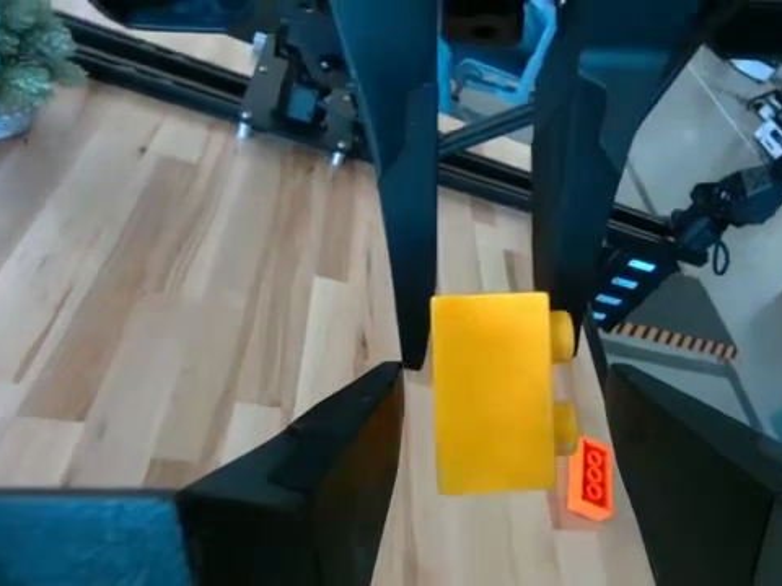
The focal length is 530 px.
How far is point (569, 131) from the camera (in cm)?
11.4
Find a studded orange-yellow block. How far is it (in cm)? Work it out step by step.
Pixel: (497, 347)
Endpoints: (498, 295), (507, 491)
Apparent size = √((507 - 498)² + (491 - 295)²) = 196 px
True size ≈ 3.5 cm
Depth = focal length × true size / apparent size = 530 × 3.5 / 196 = 9.5 cm
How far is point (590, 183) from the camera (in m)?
0.12
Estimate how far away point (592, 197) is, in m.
0.12
